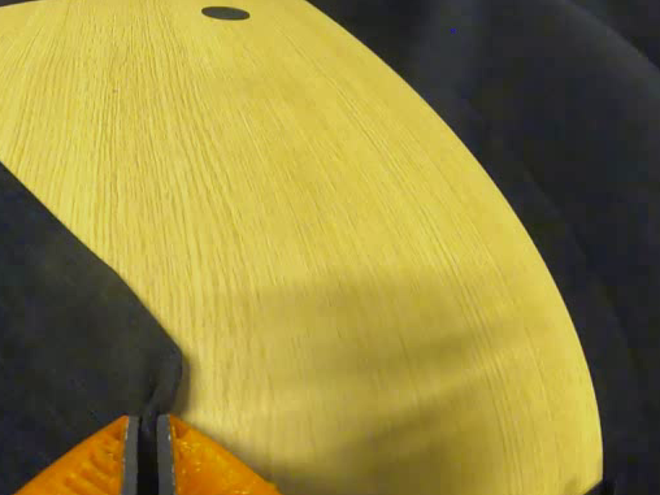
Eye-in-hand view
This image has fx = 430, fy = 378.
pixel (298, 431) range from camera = 6 inches
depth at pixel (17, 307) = 6 inches
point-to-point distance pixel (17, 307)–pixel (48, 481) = 4 inches
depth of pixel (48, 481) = 3 inches
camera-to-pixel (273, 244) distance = 9 inches
